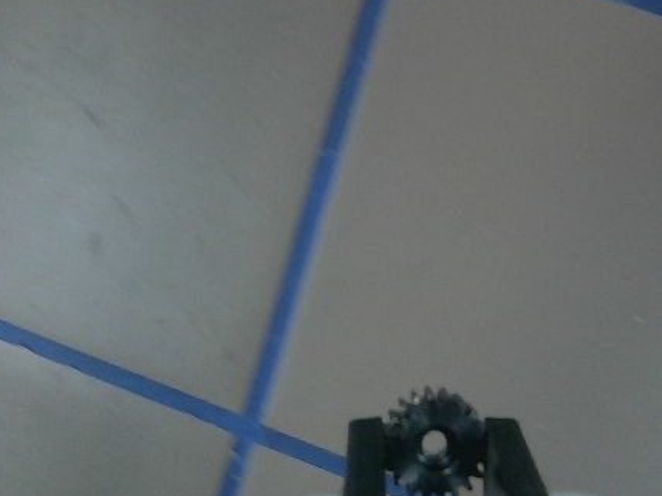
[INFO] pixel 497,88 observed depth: 29.4 cm.
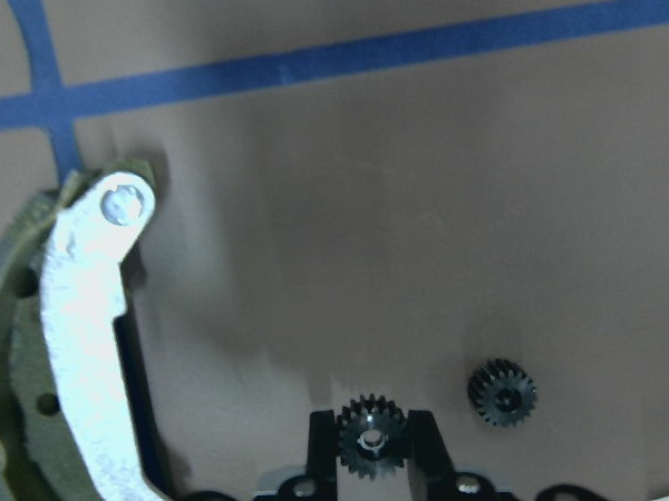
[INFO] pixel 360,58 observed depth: 16.7 cm.
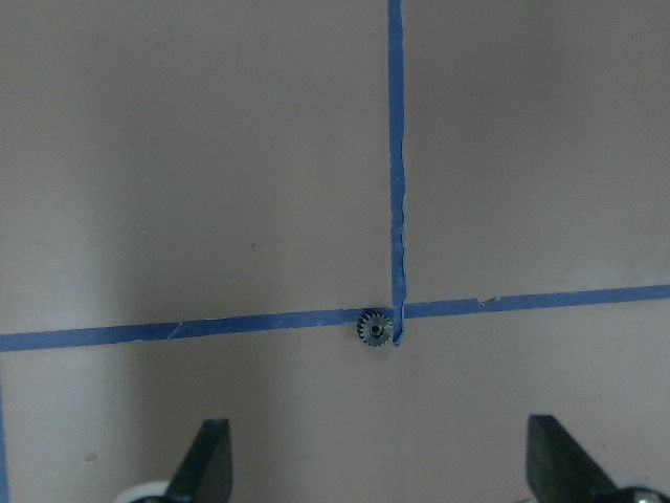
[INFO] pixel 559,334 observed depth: 36.9 cm.
